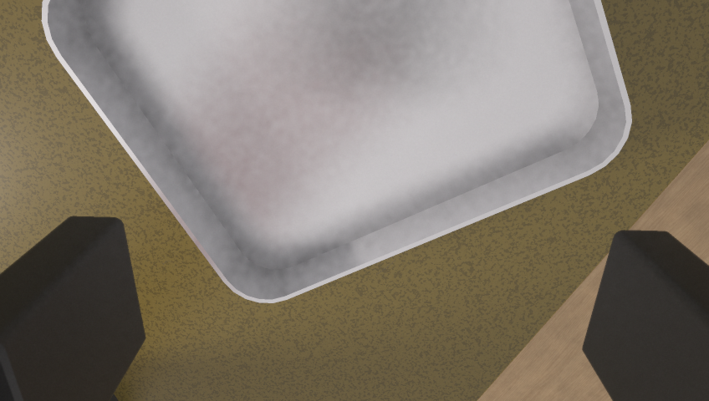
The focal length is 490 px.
Which one is deeper in the image, the point at (401,379) or the point at (282,48)?
1: the point at (282,48) 2: the point at (401,379)
Answer: 2: the point at (401,379)
Can you tell how far the tray @ (344,118) is from the camera?
1: 0.213 metres 2: 0.327 metres
Answer: 1: 0.213 metres
Estimate depth: the point at (497,52).
1: 0.198 metres 2: 0.431 metres
Answer: 1: 0.198 metres
Determine the distance from the tray @ (344,118) to the point at (145,302).
1: 0.151 metres 2: 0.308 metres 3: 0.625 metres 4: 1.271 metres
Answer: 1: 0.151 metres
Camera distance of the point at (20,48)?
1: 0.379 metres 2: 0.115 metres 3: 0.208 metres
Answer: 3: 0.208 metres
What is the depth value of the point at (145,302)?
1: 0.264 metres 2: 0.476 metres 3: 0.858 metres
Answer: 1: 0.264 metres
What is the depth value of the point at (186,146)?
1: 0.221 metres 2: 0.135 metres
Answer: 1: 0.221 metres
